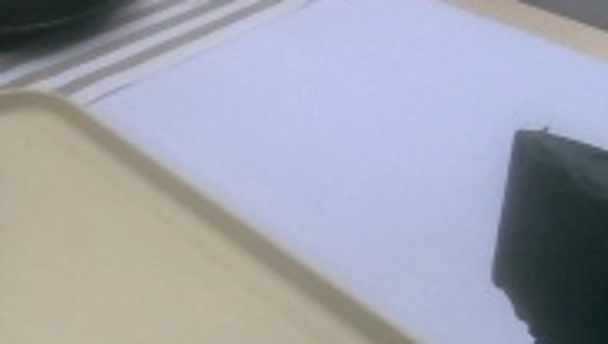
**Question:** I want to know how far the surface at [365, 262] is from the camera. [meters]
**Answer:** Roughly 0.337 meters

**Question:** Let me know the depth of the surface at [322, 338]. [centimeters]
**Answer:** Roughly 29.2 centimeters

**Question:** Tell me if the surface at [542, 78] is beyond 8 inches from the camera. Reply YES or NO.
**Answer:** YES

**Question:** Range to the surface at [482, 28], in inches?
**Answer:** Roughly 21.3 inches

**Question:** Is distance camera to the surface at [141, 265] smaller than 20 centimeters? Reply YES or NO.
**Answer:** NO

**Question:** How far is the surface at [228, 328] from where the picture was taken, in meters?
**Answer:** Roughly 0.287 meters

